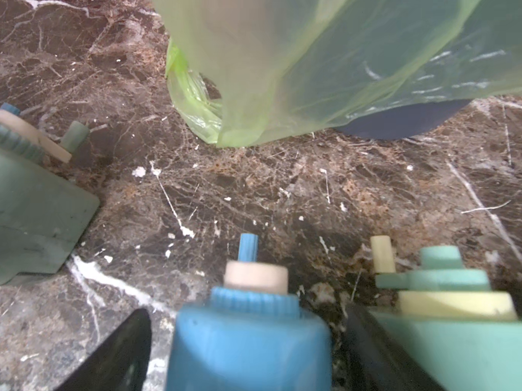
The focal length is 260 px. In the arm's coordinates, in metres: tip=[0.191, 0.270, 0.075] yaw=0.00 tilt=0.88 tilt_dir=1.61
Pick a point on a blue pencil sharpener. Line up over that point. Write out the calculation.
Blue pencil sharpener: at (248, 346)
Spot straight below the gripper: (250, 320)
Gap right in the picture ≈ 0.001 m
Gap up in the picture ≈ -0.004 m
Picture right, in the arm's axes = (cos(yaw), sin(yaw)) = (cos(0.00), sin(0.00)) = (1.000, 0.000)
Picture up, in the arm's axes = (-sin(yaw), cos(yaw)) = (0.000, 1.000)
Move = gap right * picture right + gap up * picture up = 0.001 * (1.000, 0.000) + (-0.004) * (0.000, 1.000) = (0.001, -0.004) m
Target = tip + move = (0.191, 0.270) + (0.001, -0.004) = (0.192, 0.266) m
Length of the move = sqrt(0.001^2 + (-0.004)^2) = 0.004 m
Lined up before the move (within 0.02 m)? 0.004 < 0.02, so yes
